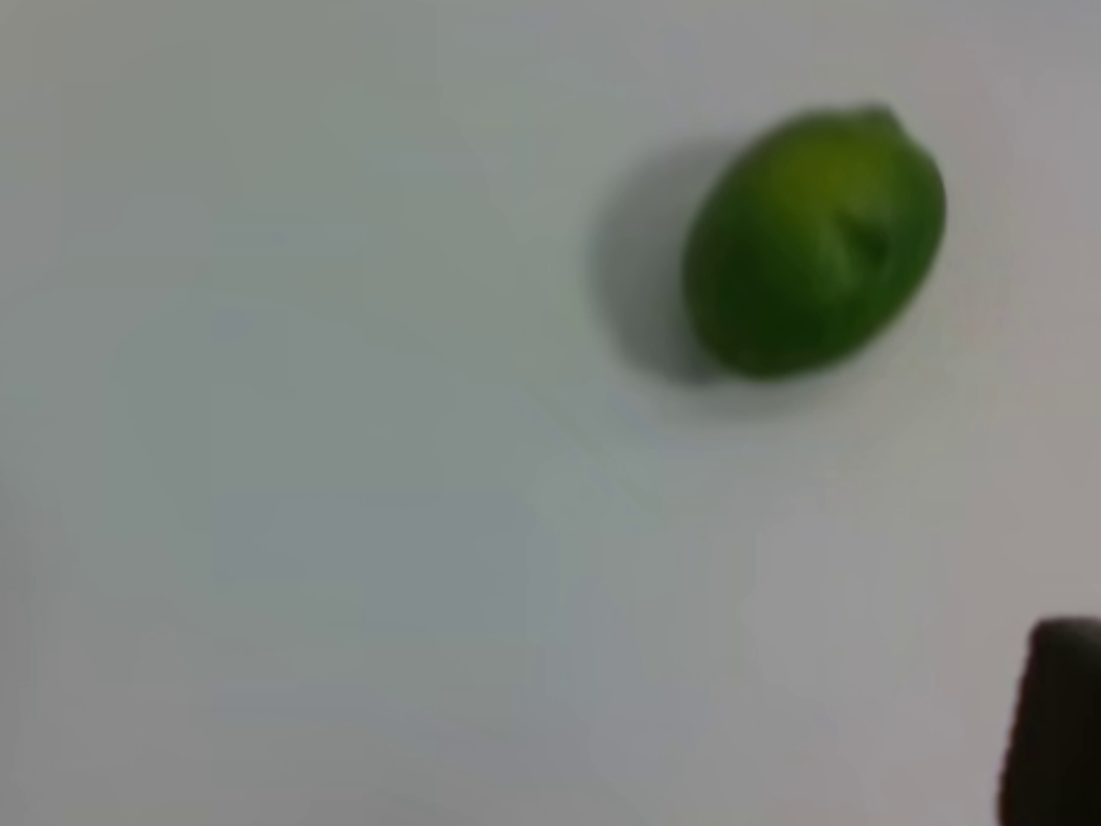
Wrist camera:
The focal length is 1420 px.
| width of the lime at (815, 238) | 8 cm |
